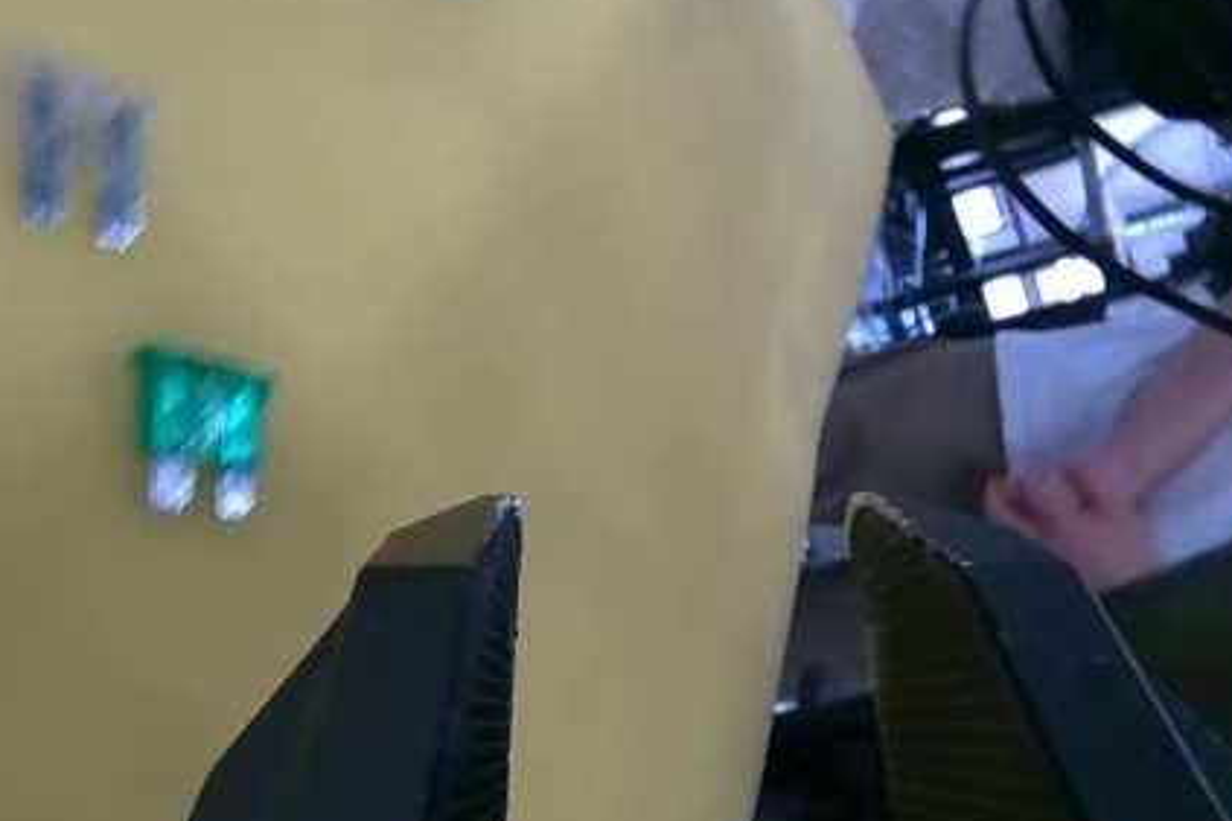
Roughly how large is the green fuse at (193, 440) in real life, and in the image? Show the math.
True size ~ 1.9 cm
Endpoints: (184, 510), (204, 360)
Size in the image = sqrt((204 - 184)**2 + (510 - 360)**2) = 151 px
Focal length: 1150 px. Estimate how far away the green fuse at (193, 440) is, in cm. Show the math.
Depth = focal length * true size / size in the image = 1150 * 1.9 / 151 = 14.5 cm
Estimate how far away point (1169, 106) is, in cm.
42.1
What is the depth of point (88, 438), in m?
0.132
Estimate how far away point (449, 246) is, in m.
0.209
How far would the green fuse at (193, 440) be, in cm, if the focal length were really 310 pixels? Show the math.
Depth = focal length * true size / size in the image = 310 * 1.9 / 151 = 3.9 cm
